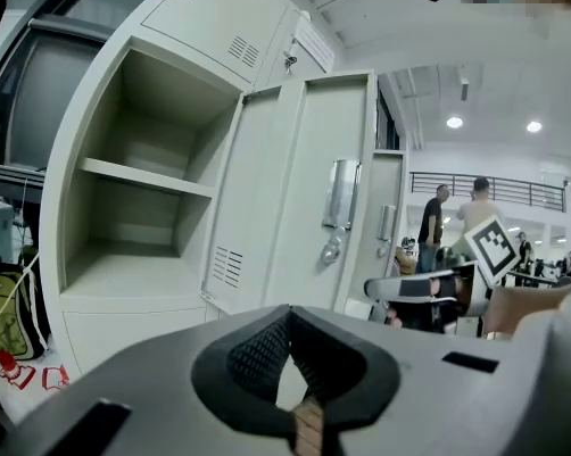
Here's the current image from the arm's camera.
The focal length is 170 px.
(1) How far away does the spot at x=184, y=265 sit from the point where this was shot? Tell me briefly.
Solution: Around 44.1 cm.
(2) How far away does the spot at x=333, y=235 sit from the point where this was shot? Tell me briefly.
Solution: Around 20.3 cm.
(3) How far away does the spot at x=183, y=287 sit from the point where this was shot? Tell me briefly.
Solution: Around 31.8 cm.
